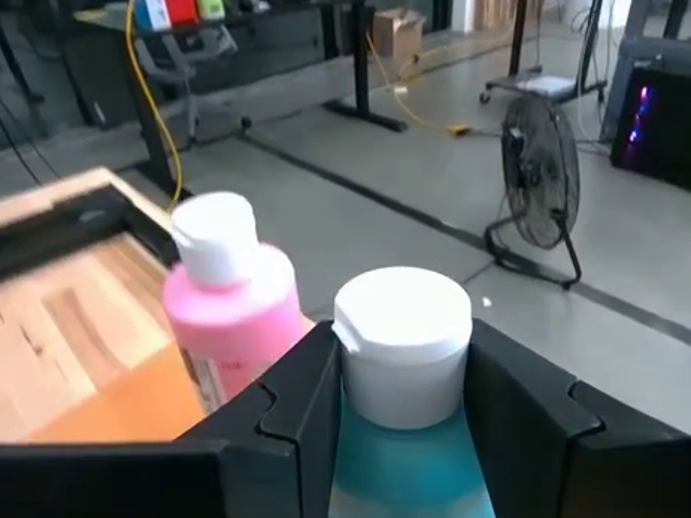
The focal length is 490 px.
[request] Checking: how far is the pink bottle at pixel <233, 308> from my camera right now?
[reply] It's roughly 6.5 in from the lens.
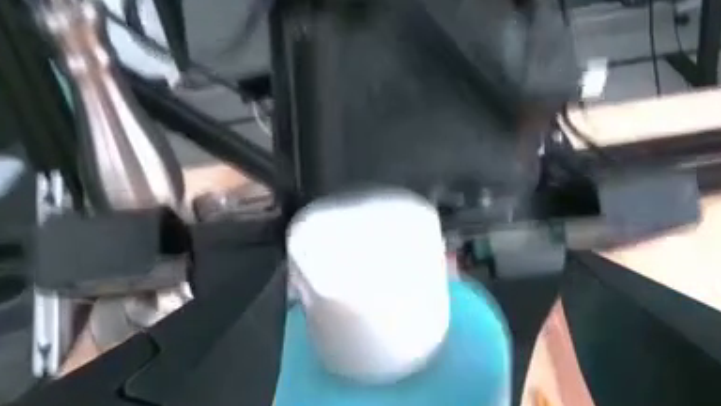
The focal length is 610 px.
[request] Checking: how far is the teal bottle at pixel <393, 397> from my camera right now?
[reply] It's roughly 4.1 in from the lens.
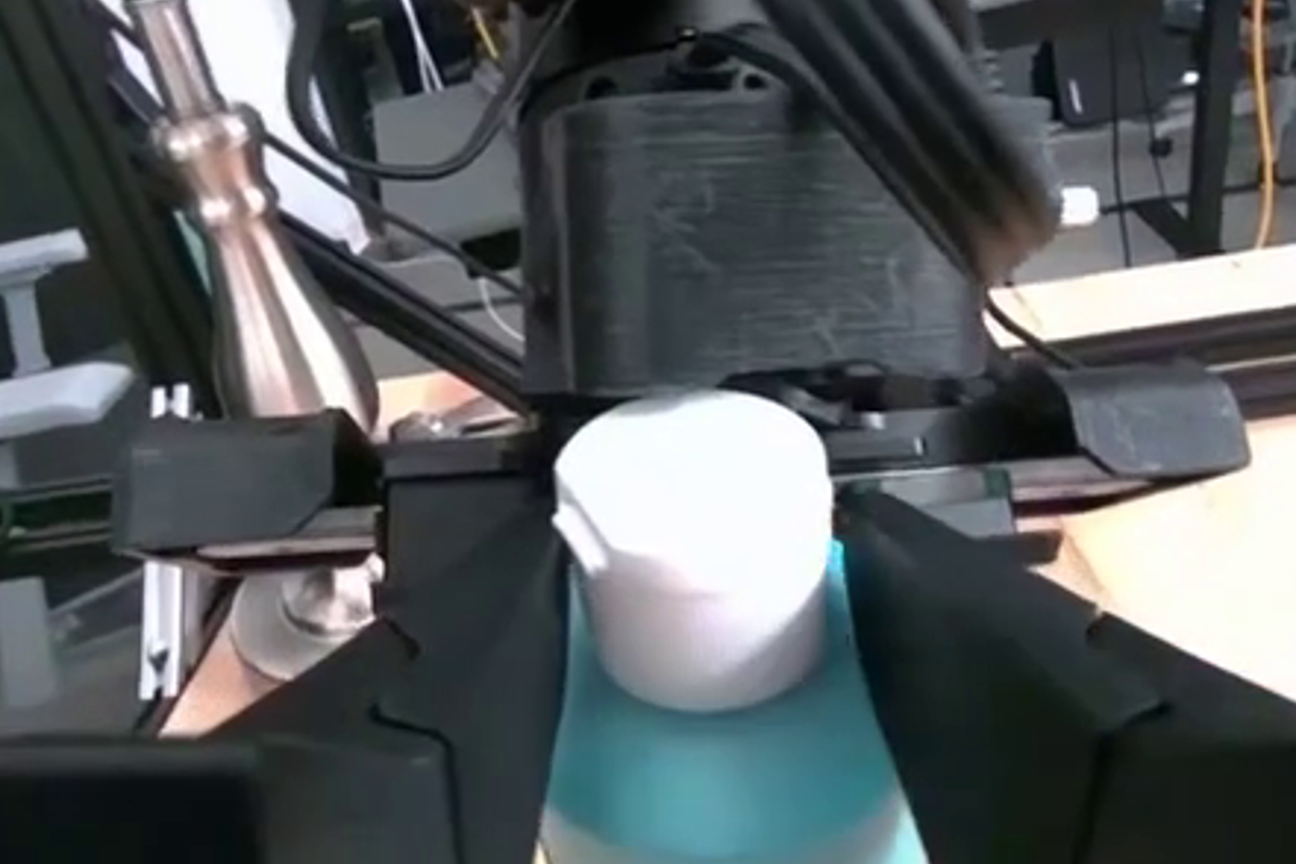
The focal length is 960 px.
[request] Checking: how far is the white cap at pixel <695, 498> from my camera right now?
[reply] It's roughly 3.6 in from the lens.
